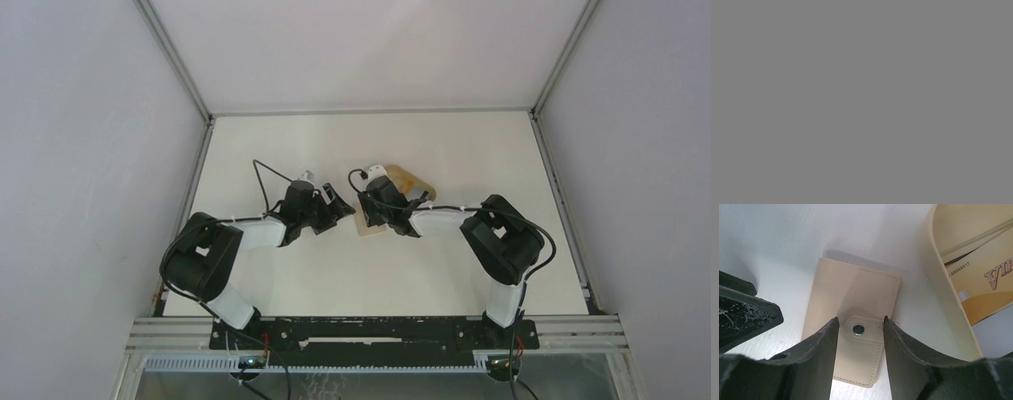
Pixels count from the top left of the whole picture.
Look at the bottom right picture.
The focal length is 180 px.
From the hand's current position, the card printed VIP @ (998, 282) is to the right.
To line the gripper up with the tan card holder @ (851, 291), it needs to move 0.8 cm left.
For the fingertips to be even with the card printed VIP @ (998, 282), the arm must advance 2.5 cm.
